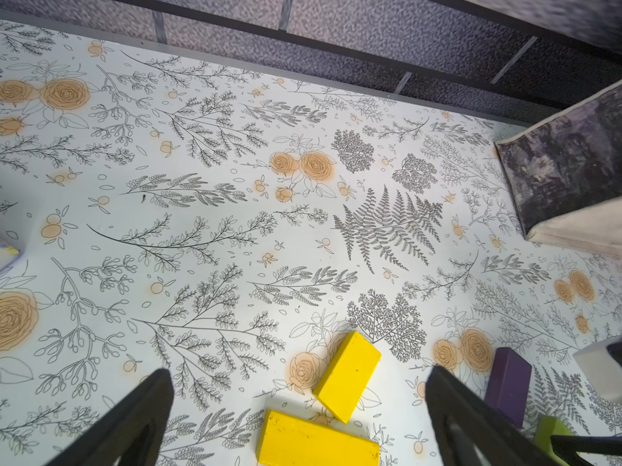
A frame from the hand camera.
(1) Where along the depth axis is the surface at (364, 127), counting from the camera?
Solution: Around 0.359 metres.
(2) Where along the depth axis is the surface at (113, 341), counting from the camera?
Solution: Around 0.186 metres.
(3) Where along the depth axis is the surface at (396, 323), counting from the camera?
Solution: Around 0.267 metres.
